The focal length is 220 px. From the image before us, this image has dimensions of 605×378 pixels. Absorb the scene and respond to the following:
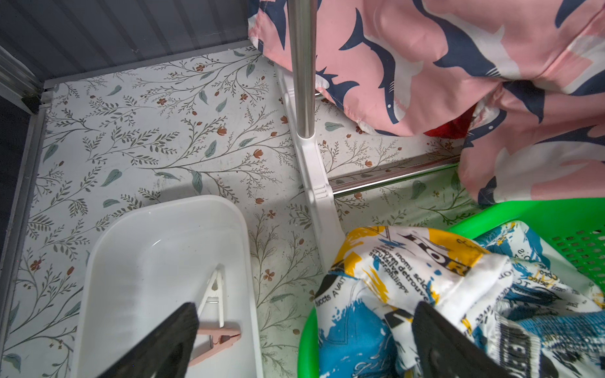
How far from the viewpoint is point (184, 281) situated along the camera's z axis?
27.5cm

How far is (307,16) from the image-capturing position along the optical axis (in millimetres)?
158

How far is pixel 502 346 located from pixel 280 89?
380 mm

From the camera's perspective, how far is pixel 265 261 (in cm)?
28.7

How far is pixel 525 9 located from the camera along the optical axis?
0.163m

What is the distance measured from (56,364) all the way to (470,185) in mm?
503

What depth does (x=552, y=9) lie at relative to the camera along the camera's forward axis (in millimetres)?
155

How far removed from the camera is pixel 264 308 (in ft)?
0.875

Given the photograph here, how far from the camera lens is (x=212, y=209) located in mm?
264

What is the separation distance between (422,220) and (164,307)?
0.346 m

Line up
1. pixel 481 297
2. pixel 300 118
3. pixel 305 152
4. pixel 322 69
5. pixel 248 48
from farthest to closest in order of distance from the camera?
pixel 248 48
pixel 322 69
pixel 305 152
pixel 300 118
pixel 481 297

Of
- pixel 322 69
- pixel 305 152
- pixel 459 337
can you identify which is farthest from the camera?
pixel 322 69

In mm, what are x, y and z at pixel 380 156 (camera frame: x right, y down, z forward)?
(121, -47, 338)

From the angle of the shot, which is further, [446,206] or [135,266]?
[446,206]

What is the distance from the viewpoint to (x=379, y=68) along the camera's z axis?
28.2cm

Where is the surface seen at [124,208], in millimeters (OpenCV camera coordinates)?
(-254, 26, 314)

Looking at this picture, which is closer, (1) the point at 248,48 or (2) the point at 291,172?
(2) the point at 291,172

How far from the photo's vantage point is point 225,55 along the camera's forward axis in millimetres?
423

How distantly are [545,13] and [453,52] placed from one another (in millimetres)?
59

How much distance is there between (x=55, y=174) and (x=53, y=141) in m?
0.061

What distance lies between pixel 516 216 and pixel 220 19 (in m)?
0.535

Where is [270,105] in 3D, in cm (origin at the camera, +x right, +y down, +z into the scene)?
(-5.4, -13.5, 37.9)

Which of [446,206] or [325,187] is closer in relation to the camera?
[325,187]
